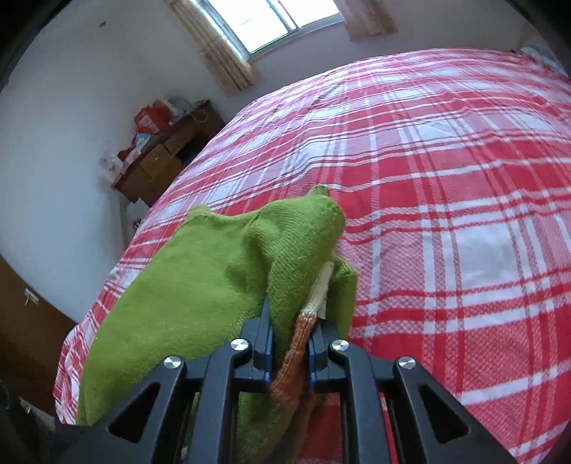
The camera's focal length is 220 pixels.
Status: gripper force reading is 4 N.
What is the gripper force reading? 4 N
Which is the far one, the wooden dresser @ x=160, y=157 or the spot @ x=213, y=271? wooden dresser
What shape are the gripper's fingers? Long and narrow
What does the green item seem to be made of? It seems to be made of soft fabric.
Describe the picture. A black gripper holds a piece of green cloth over a bed with a red-and-white checked cover, with a window and a small wooden cabinet in the background.
